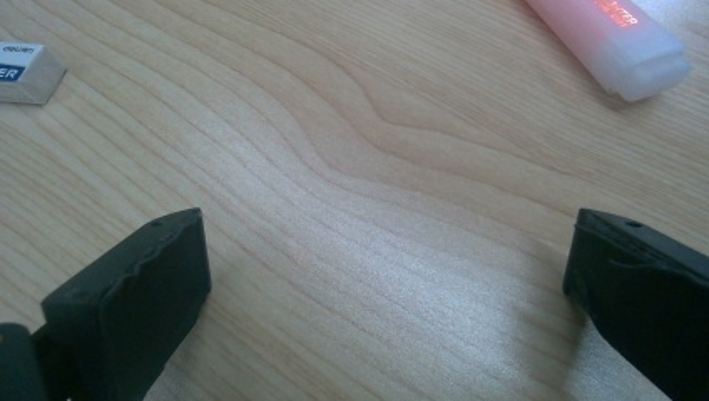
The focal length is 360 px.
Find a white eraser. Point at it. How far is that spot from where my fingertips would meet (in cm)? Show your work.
Where the fingertips would meet: at (382, 221), depth ≈ 11.2 cm
White eraser: at (32, 71), depth ≈ 11.9 cm
Ahead = object depth - fingertip depth = 11.9 - 11.2 = 0.7 cm
Right of the fingertips ≈ -11.4 cm
Down from the fingertips ≈ -4.9 cm
Distance = √(ahead² + right² + down²) = √(0.7² + (-11.4)² + (-4.9)²) = 12.4 cm
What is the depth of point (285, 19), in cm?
14.3
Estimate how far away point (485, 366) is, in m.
0.088
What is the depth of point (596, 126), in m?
0.119
